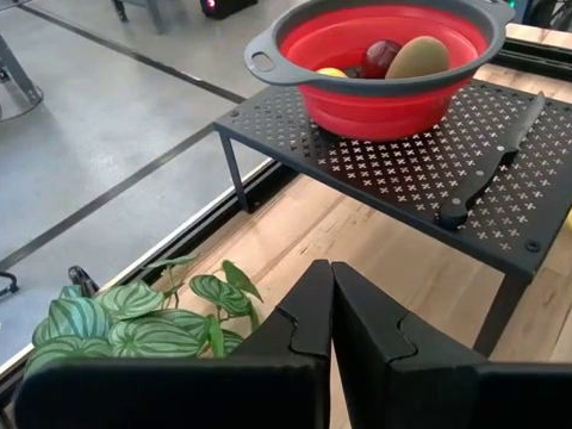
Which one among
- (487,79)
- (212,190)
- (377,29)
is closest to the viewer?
(377,29)

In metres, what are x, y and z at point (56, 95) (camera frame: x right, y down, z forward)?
(-1.621, -0.839, 2.741)

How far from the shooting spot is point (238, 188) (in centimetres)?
47.2

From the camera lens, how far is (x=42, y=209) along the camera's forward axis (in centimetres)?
191.1

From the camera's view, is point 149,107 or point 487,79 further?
point 149,107

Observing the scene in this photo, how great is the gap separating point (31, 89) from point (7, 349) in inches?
80.71

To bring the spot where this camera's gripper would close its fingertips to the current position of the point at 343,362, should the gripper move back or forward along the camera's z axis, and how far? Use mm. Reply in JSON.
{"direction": "back", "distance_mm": 24}

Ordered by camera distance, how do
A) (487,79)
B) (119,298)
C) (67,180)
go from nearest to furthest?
(119,298)
(487,79)
(67,180)

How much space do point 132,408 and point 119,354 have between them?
0.23 m

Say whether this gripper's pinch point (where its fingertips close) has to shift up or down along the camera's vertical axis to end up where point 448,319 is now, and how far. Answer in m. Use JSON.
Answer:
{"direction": "down", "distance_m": 0.082}

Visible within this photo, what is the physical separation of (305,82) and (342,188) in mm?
92

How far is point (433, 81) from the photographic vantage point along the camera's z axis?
0.27m

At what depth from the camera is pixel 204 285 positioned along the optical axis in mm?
334

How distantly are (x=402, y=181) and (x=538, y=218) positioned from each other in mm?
101

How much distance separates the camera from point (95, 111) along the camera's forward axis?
2534 mm

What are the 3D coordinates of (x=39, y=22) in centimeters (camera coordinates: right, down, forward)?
(-242.7, -190.0, 382.5)

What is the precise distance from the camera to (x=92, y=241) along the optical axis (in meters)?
1.71

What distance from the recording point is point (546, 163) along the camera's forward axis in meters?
0.31

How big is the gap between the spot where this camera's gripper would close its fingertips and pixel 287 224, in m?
0.37

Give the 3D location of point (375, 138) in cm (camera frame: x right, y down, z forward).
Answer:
(8.0, -6.7, 34.1)

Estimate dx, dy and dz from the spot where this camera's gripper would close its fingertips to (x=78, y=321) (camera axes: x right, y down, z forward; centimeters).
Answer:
(-15.2, 5.2, 15.1)

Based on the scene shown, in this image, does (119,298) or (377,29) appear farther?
(377,29)

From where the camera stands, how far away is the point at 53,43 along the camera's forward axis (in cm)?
338.6

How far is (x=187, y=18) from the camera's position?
3.45 m

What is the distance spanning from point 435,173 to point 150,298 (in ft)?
0.81

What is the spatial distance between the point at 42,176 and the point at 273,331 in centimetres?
243.2

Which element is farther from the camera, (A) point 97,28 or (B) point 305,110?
(A) point 97,28
